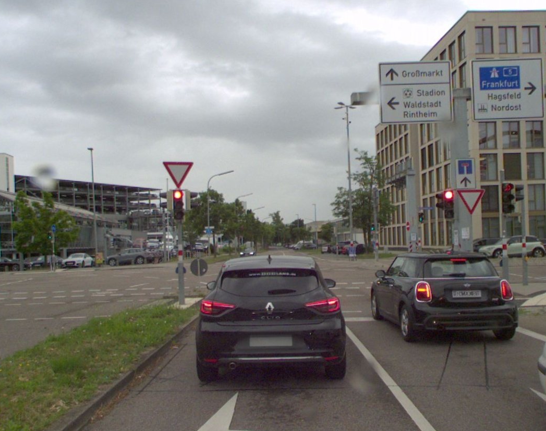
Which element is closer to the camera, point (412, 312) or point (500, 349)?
point (500, 349)

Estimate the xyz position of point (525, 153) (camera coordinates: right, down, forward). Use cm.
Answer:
(2792, -668, 5685)

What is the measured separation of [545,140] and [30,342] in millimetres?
60492

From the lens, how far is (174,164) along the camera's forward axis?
13905 millimetres

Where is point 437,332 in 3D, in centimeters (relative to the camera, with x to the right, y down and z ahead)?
(283, 200, 864)

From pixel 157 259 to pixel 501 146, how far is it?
39158mm

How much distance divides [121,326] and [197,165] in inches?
253

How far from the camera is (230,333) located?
17.7ft

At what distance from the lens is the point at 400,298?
25.7ft

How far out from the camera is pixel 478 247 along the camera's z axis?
36795 millimetres

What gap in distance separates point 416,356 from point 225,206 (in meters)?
50.8

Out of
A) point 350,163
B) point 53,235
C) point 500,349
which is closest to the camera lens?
point 500,349

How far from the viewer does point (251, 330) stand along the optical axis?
17.6 feet

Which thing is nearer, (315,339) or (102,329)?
(315,339)

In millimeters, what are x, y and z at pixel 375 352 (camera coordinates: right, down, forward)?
(1453, 1932, 7129)

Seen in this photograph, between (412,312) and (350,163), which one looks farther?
(350,163)

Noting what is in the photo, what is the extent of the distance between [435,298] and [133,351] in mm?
4474

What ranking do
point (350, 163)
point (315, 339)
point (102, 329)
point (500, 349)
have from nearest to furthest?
1. point (315, 339)
2. point (500, 349)
3. point (102, 329)
4. point (350, 163)

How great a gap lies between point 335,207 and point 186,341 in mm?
52695

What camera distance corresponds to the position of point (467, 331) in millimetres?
8705

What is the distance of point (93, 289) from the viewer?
2033cm

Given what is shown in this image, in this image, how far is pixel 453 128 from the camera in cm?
1497

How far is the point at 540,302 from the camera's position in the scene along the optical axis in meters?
12.4
